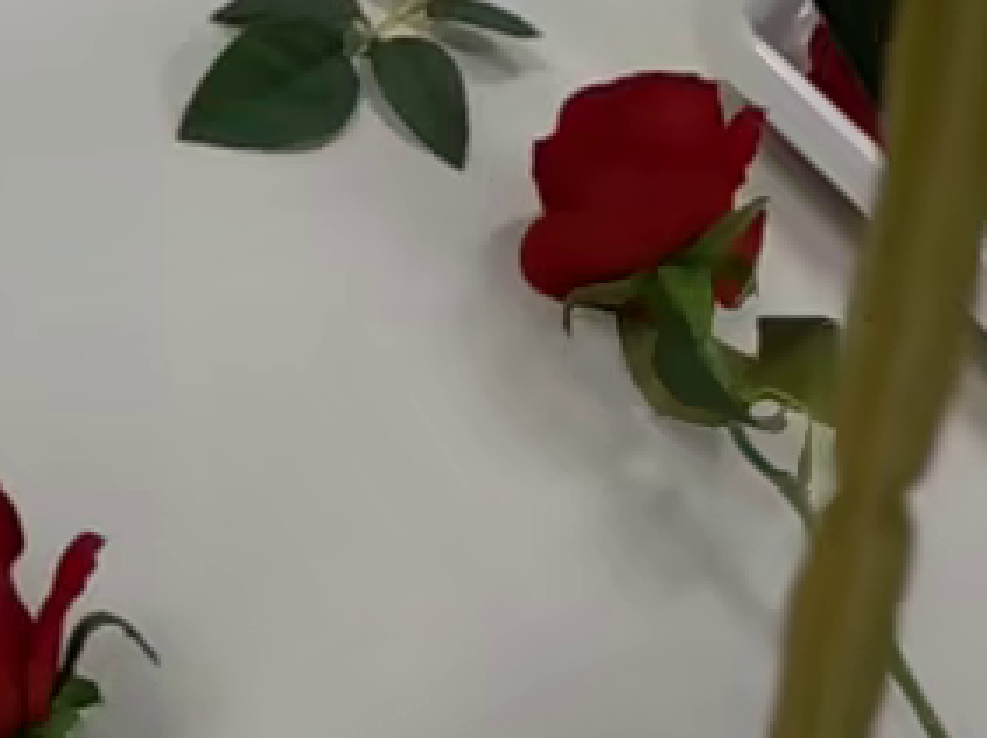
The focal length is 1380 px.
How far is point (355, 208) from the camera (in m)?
0.444
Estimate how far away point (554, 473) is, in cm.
41.7
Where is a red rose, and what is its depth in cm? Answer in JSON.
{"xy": [635, 173], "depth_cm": 41.4}
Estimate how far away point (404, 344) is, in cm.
41.8
